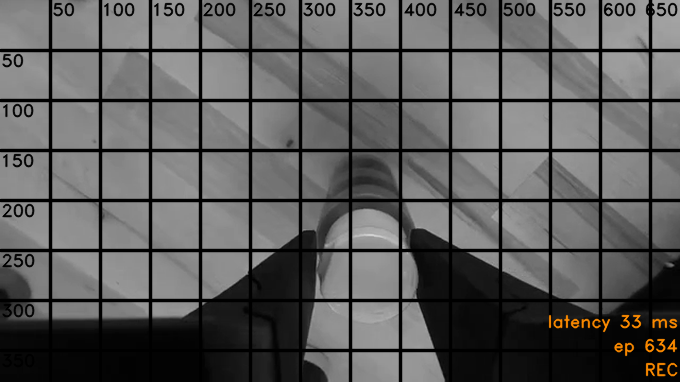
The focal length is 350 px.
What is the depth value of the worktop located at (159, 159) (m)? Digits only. 0.190
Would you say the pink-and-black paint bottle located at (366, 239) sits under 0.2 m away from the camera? Yes
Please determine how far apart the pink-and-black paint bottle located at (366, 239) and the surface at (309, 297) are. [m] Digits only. 0.021
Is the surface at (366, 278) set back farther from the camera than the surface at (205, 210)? No
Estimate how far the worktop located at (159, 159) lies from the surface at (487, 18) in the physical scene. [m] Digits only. 0.183
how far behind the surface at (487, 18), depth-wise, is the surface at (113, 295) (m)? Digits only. 0.053
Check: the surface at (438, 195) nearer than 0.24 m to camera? Yes
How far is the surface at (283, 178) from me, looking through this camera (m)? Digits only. 0.189
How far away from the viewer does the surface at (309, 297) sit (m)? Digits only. 0.091
